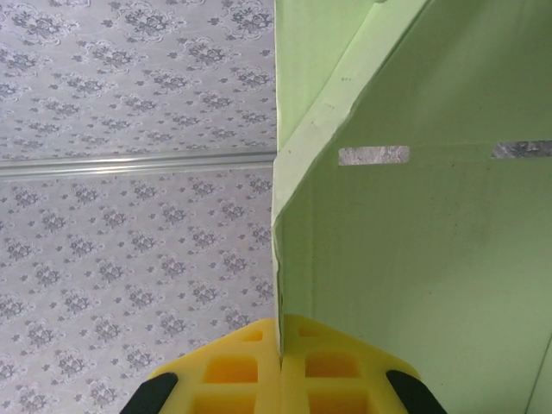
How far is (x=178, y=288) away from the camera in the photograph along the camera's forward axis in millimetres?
696

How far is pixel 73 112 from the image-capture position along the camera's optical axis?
1.892 ft

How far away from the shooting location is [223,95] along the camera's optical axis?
566mm

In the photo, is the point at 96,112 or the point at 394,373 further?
the point at 96,112

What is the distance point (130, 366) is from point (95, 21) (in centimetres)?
59.3

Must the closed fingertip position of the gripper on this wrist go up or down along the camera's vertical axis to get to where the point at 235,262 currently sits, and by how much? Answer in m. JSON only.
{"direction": "down", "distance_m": 0.082}

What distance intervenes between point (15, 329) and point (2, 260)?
145mm

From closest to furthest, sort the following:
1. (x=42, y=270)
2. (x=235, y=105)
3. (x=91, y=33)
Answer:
(x=91, y=33) → (x=235, y=105) → (x=42, y=270)

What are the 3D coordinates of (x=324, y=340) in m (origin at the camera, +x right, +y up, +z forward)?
(0.011, -0.030, 0.076)

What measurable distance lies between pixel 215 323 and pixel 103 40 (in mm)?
524

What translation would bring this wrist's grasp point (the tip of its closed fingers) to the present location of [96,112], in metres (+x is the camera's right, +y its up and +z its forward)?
(-0.316, 0.201, 0.489)

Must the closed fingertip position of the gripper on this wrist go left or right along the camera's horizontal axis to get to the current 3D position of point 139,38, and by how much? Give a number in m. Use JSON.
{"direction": "left", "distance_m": 0.180}

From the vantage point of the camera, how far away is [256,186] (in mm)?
766

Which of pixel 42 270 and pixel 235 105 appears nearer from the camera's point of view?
pixel 235 105

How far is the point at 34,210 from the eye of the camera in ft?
2.390

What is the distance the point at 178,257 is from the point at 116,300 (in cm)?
14.9

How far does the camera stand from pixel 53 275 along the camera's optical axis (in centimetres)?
69.2

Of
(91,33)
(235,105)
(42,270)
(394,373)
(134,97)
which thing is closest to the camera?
(394,373)

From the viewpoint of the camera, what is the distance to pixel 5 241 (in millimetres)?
707

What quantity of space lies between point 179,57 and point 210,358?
19.11 inches

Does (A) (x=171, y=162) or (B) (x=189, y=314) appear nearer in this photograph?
(B) (x=189, y=314)

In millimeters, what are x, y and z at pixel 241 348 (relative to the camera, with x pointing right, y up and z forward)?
(-8, -31, 73)

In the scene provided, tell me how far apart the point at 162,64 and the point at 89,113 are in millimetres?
197

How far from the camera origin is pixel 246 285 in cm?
70.3

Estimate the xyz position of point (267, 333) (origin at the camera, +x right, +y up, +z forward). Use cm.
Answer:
(-0.2, -3.0, 8.1)

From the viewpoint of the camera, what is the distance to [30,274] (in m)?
0.690

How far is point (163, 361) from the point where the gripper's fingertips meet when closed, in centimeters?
66.0
